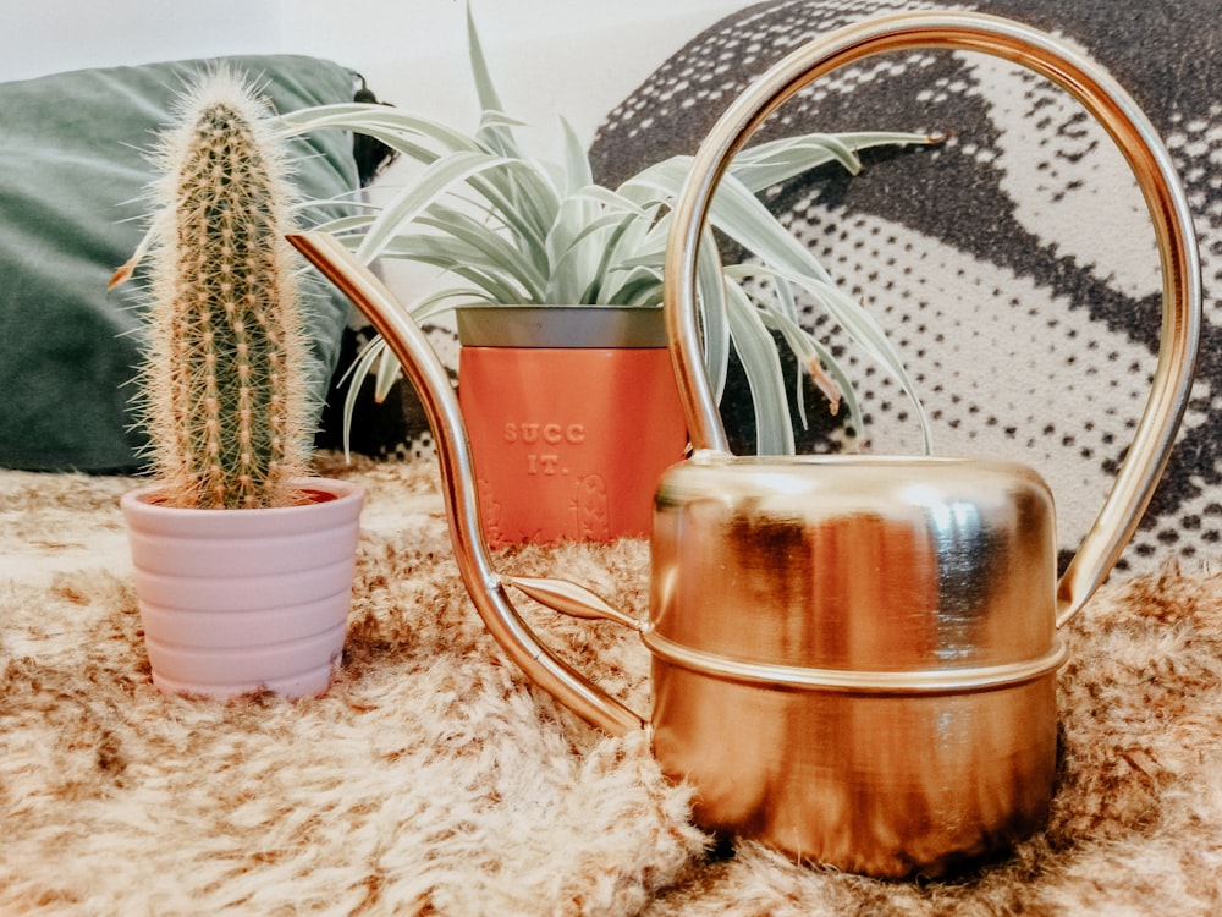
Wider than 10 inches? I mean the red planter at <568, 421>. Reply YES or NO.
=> NO
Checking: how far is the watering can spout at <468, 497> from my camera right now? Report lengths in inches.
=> 13.2 inches
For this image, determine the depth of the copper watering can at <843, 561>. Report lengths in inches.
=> 10.6 inches
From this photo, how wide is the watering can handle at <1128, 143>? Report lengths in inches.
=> 6.1 inches
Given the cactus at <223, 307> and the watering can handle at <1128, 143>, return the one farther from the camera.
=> the cactus
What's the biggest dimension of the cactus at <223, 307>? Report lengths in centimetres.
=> 15.4 centimetres
